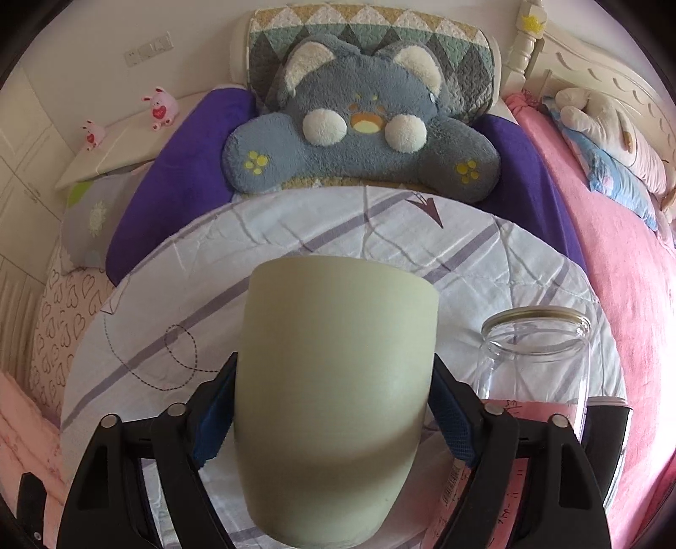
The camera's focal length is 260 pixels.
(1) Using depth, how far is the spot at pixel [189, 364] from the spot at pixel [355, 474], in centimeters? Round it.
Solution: My estimate is 11 centimetres.
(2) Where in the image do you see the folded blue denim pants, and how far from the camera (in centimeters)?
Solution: I can't find the folded blue denim pants in this picture.
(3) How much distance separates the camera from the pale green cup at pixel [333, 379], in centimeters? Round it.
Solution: Estimated at 7 centimetres.
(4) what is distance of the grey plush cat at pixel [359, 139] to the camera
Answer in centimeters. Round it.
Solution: About 50 centimetres from the camera.
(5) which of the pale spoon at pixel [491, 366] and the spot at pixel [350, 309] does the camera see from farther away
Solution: I can't spot any pale spoon.
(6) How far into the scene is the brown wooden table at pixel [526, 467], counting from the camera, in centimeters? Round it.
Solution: This photo doesn't show any brown wooden table.
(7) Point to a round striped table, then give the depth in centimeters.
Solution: [203, 262], 16 centimetres
